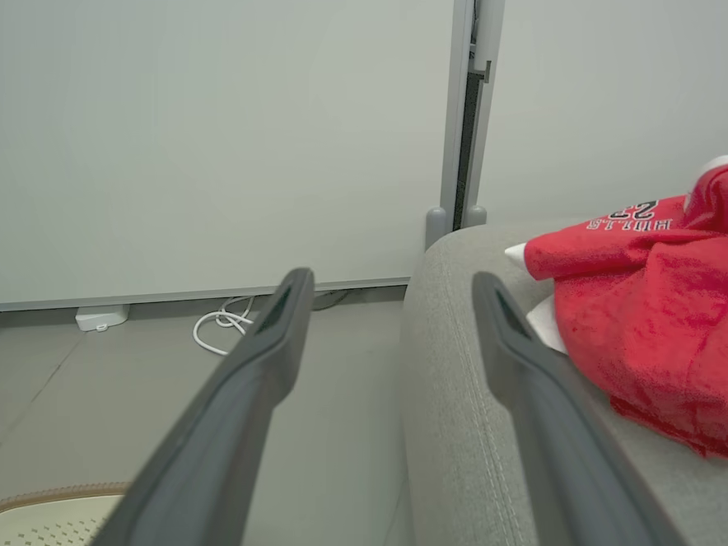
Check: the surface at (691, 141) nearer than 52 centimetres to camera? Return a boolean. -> false
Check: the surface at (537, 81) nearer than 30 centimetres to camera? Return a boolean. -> false
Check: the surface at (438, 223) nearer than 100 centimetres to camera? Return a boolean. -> true
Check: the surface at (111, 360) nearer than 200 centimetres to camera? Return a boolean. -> true
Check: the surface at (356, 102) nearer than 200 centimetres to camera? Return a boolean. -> true
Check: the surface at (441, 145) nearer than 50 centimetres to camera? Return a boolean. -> false
